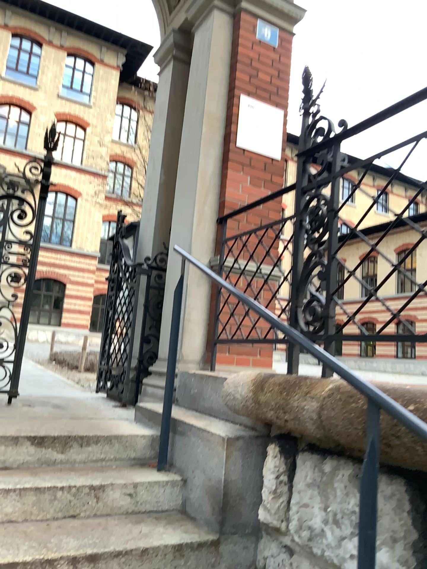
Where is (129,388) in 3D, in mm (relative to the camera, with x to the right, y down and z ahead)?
(-632, 836, 3570)

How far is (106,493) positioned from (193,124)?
8.85 ft

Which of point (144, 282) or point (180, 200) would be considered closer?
point (180, 200)

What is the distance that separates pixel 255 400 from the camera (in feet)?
6.13

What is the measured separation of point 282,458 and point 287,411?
1.04 ft

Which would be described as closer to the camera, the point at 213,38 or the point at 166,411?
the point at 166,411

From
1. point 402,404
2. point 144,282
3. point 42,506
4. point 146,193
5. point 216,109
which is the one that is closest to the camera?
point 402,404

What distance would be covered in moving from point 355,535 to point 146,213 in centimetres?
325

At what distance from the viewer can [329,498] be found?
155cm

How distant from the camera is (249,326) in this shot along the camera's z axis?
3.03 meters

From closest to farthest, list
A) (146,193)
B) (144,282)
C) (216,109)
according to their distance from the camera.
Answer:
(216,109) → (144,282) → (146,193)

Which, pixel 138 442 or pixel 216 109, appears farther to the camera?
pixel 216 109

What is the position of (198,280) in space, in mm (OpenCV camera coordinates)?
(-100, 12, 3221)

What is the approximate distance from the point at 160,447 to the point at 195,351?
0.86 meters

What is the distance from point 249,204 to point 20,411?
1781 millimetres

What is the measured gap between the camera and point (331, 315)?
1876 mm

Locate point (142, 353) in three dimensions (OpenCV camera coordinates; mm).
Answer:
(-553, 591, 3719)

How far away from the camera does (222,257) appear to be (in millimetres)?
3205

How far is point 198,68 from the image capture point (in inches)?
149

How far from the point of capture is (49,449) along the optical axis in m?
2.28

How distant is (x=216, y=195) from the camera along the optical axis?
341 centimetres

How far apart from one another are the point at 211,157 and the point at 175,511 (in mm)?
2377

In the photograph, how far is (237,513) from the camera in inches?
76.5
